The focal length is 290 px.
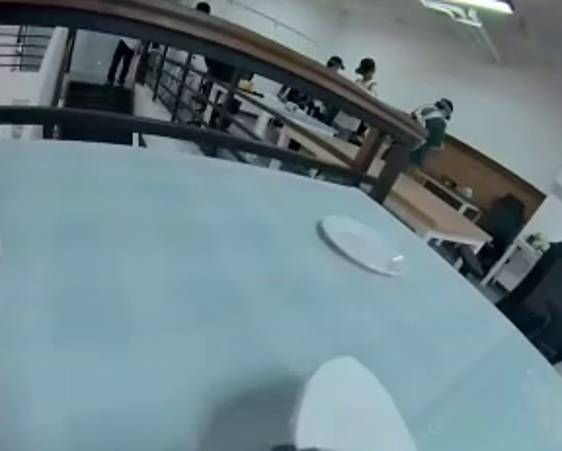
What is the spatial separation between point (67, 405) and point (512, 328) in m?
0.68

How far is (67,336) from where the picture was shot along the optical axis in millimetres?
158

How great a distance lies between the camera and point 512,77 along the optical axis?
3.64m

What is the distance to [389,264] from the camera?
0.45 meters

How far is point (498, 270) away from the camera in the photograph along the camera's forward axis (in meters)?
3.43

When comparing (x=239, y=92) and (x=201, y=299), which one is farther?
(x=239, y=92)

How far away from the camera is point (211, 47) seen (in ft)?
1.85

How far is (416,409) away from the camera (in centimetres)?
21.0

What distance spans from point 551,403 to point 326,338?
415 millimetres

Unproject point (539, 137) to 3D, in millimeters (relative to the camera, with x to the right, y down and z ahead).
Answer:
(3510, -1435, 3335)

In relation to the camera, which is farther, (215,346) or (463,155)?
(463,155)

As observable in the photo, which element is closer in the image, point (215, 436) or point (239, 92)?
point (215, 436)

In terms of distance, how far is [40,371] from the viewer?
130mm

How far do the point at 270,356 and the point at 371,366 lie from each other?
102 mm

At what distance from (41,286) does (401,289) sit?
41.7 cm

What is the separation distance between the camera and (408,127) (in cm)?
94.5

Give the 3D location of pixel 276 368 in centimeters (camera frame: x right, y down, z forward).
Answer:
(-0.4, 10.5, 20.1)

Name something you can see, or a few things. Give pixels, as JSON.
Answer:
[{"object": "held plate", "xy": [352, 410]}]
